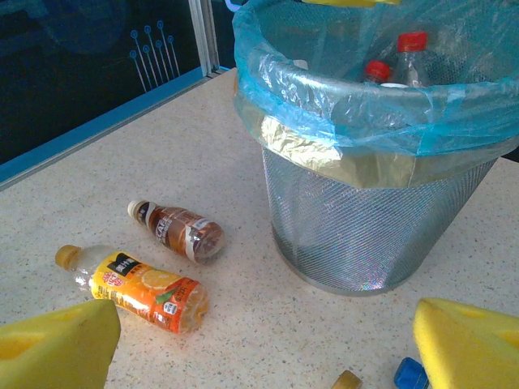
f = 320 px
How far in front of the end effector tip, along its axis, is the bottle at (170,300)?
18.3 centimetres

How far is the bottle at (170,300) displaced sideways from the gripper fingers?
9.7 centimetres to the left

